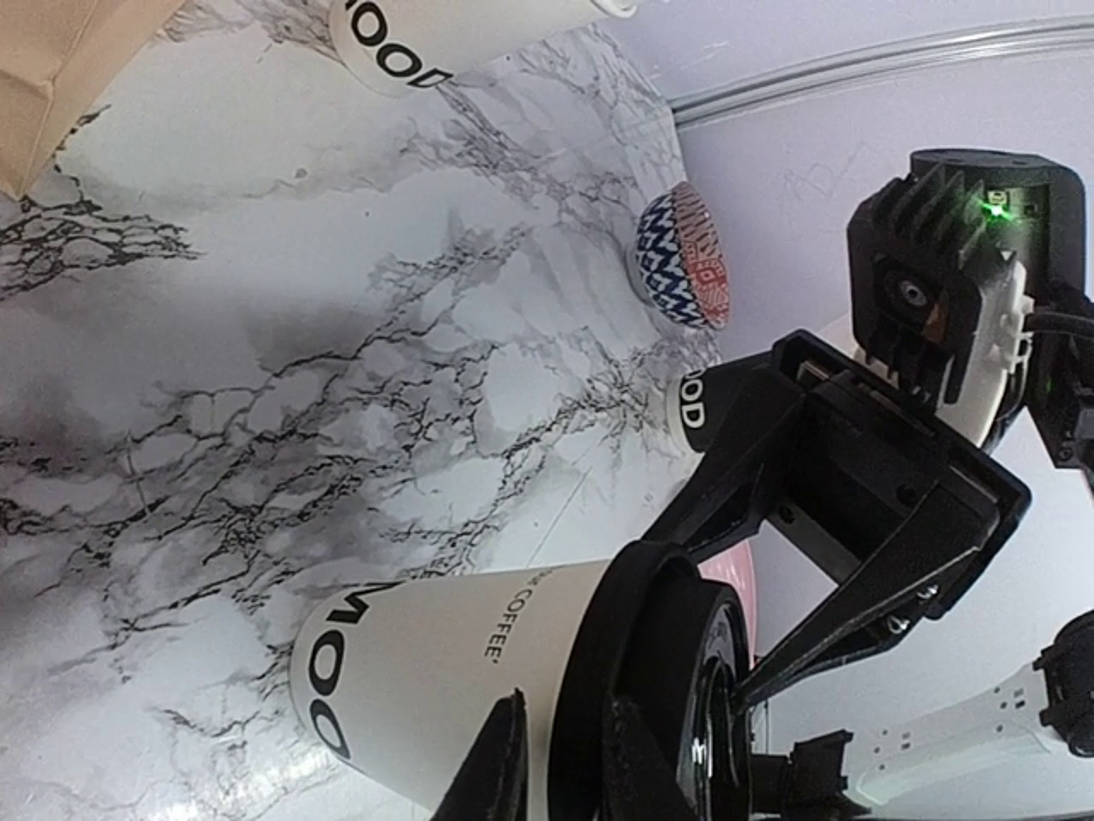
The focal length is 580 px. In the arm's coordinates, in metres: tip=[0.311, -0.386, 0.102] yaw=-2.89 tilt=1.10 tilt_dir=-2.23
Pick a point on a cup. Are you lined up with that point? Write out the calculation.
Cup: pixel (400, 47)
Where the gripper would land if lowered straight down: (563, 722)
Offset right in the picture ~ 0.023 m, after correcting for the viewing angle (in raw pixels, the point is left of the landing spot)
Offset up in the picture ~ 0.216 m
Picture right, in the arm's axes = (cos(yaw), sin(yaw)) = (cos(-2.89), sin(-2.89)) = (-0.969, -0.249)
Picture up, in the arm's axes = (-sin(yaw), cos(yaw)) = (0.249, -0.969)
Move = offset right * picture right + offset up * picture up = 0.023 * (-0.969, -0.249) + 0.216 * (0.249, -0.969) = (0.031, -0.215) m
Target = tip + move = (0.311, -0.386) + (0.031, -0.215) = (0.342, -0.601) m
Distance to move = sqrt(0.031**2 + (-0.215)**2) = 0.217 m
Lined up (within 0.02 m)? 0.217 >= 0.02, so no
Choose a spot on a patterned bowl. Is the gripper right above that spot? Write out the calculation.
Patterned bowl: pixel (674, 260)
Where the gripper would land if lowered straight down: (563, 722)
Offset right in the picture ~ 0.255 m
Offset up in the picture ~ 0.199 m
Picture right, in the arm's axes = (cos(yaw), sin(yaw)) = (cos(-2.89), sin(-2.89)) = (-0.969, -0.249)
Picture up, in the arm's axes = (-sin(yaw), cos(yaw)) = (0.249, -0.969)
Move = offset right * picture right + offset up * picture up = 0.255 * (-0.969, -0.249) + 0.199 * (0.249, -0.969) = (-0.198, -0.256) m
Target = tip + move = (0.311, -0.386) + (-0.198, -0.256) = (0.113, -0.642) m
Distance to move = sqrt((-0.198)**2 + (-0.256)**2) = 0.324 m
Lined up (within 0.02 m)? 0.324 >= 0.02, so no
